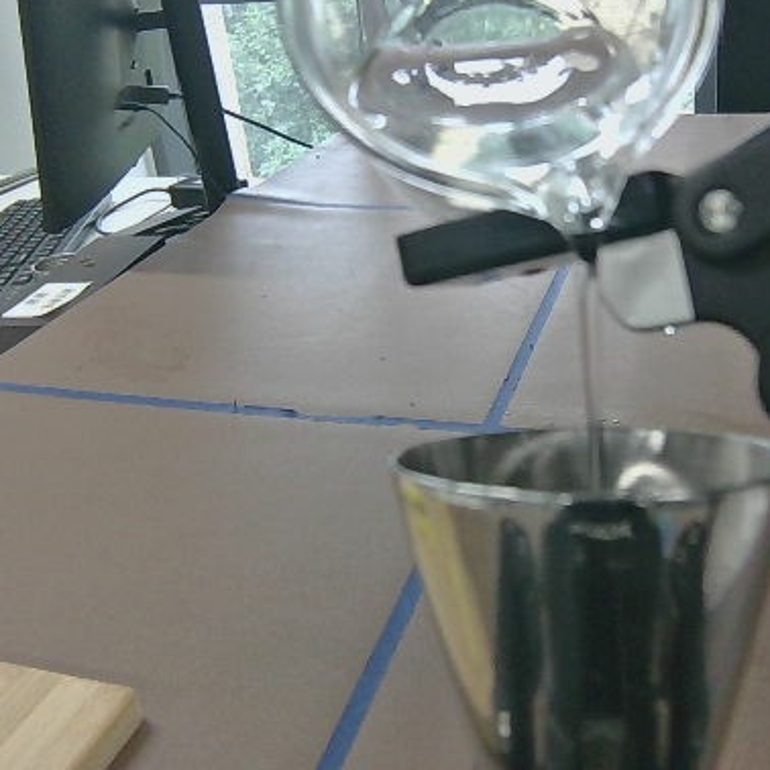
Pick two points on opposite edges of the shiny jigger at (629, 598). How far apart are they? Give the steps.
Physical span: about 5.2 cm
Edges: (428, 598), (762, 598)
Apparent span = 762 - 428 = 334 px
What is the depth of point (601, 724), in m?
0.14
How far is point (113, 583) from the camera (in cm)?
48.1
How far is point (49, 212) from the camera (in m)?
0.87
